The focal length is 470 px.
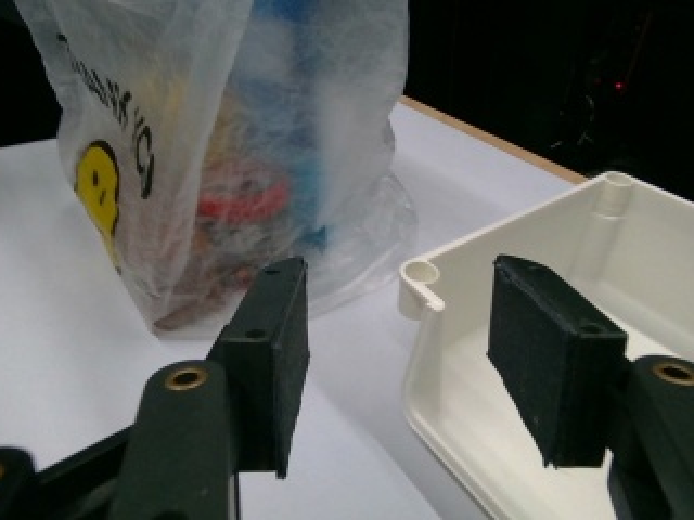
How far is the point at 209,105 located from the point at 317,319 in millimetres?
157

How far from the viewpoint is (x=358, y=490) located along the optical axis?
0.225 metres

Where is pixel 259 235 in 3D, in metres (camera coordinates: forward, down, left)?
(0.306, -0.016, 0.056)

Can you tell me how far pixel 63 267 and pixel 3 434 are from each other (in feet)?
0.464

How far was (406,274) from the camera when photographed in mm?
230

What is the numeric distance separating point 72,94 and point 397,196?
0.237m

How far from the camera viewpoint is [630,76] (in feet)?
5.878

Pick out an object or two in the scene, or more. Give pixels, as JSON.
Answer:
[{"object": "bag", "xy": [213, 139]}]

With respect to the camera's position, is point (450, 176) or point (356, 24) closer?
point (356, 24)

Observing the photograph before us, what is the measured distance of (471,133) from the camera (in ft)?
1.936

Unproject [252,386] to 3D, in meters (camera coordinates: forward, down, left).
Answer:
(0.072, 0.019, 0.014)

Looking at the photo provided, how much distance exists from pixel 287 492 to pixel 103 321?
0.173 m

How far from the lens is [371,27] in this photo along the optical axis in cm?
23.0

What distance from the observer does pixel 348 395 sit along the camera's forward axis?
26.7 cm

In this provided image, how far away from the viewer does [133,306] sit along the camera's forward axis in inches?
12.70

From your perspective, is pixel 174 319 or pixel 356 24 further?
pixel 174 319

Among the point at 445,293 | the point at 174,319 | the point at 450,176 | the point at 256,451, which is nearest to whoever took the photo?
the point at 256,451

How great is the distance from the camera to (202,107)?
0.208m
